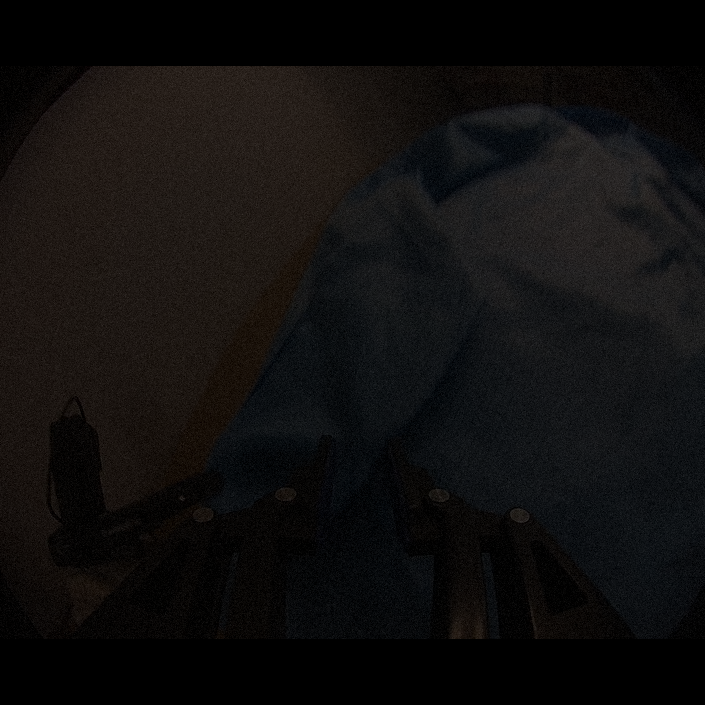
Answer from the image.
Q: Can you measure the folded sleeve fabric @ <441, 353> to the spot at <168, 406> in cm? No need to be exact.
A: 33
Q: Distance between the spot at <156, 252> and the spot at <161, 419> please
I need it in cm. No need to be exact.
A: 21
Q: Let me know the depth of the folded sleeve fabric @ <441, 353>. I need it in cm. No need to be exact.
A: 13
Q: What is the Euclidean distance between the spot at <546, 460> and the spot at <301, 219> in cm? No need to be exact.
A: 40
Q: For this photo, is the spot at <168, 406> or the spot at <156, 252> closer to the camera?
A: spot at <156, 252>
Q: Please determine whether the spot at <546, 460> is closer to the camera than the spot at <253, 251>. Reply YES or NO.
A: YES
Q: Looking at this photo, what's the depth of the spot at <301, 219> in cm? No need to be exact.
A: 35
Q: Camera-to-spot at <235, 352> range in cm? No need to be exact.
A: 32
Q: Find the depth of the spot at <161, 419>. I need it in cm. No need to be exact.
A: 29
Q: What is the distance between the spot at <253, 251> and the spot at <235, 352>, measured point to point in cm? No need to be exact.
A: 14
